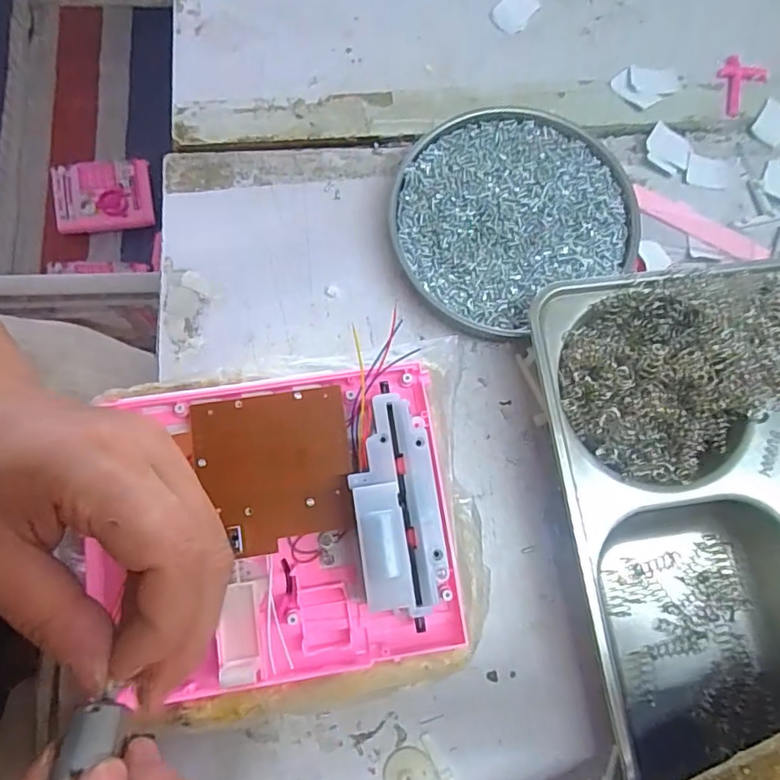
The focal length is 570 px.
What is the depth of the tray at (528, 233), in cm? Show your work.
Edge pixels: (387, 222), (640, 222)
True size ≈ 14.4 cm
Size in the image = 640 − 387 = 253 px
Depth = focal length × true size / size in the image = 570 × 14.4 / 253 = 32.4 cm
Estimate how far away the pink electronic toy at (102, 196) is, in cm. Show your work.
Edge pixels: (52, 196), (152, 197)
True size ≈ 18.0 cm
Size in the image = √((152 − 52)² + (197 − 196)²) = 100 px
Depth = focal length × true size / size in the image = 570 × 18.0 / 100 = 102.6 cm
